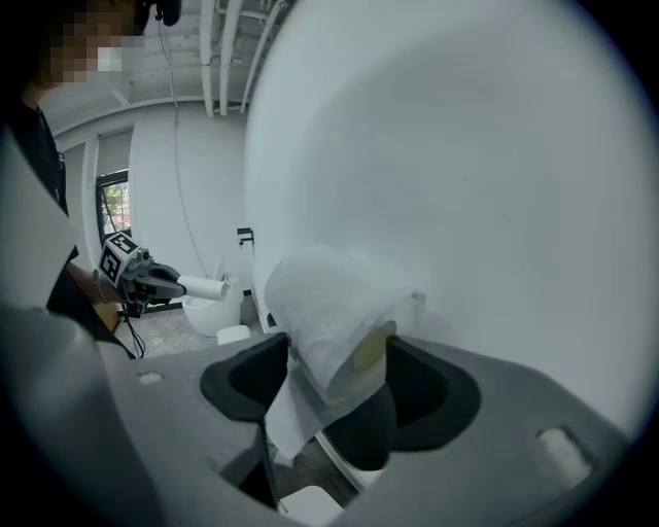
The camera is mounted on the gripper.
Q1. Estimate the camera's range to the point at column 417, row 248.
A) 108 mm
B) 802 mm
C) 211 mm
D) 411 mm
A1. A) 108 mm

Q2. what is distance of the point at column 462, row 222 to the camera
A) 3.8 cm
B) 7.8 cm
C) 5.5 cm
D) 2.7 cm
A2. B) 7.8 cm

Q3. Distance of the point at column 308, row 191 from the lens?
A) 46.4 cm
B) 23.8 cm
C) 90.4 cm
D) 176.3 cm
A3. B) 23.8 cm

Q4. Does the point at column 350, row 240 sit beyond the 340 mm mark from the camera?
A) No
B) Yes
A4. A) No

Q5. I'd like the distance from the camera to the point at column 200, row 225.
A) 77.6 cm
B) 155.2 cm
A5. B) 155.2 cm

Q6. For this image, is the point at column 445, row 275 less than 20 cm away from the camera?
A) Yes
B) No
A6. A) Yes

